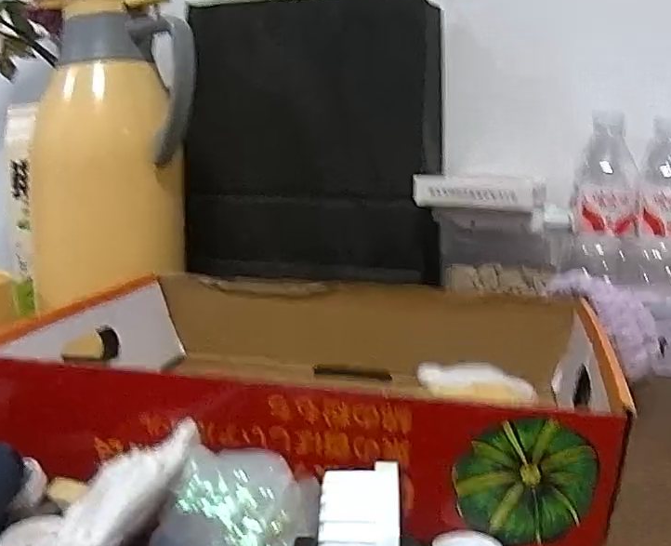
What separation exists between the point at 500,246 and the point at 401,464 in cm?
34.1

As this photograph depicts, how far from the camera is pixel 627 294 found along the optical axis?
19.08 inches

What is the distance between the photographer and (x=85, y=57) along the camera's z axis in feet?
1.759

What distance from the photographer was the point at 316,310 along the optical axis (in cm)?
50.4

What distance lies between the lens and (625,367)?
1.507ft

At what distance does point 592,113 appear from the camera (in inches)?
25.60

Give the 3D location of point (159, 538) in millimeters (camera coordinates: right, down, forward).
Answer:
(-61, 89, 218)

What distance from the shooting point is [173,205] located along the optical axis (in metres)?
0.575

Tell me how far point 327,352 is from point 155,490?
303mm

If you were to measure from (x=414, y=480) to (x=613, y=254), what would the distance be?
0.430 metres

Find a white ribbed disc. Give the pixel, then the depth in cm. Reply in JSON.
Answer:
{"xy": [360, 544], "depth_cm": 11.0}

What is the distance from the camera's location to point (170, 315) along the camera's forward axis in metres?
0.534

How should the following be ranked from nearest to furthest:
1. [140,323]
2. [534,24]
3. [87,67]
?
[140,323], [87,67], [534,24]

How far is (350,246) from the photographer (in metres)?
0.626

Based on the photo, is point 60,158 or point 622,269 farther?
point 622,269

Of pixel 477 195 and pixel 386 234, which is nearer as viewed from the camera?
pixel 477 195

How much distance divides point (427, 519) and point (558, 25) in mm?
551

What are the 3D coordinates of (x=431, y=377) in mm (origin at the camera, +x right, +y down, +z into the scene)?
(51, 55, 364)
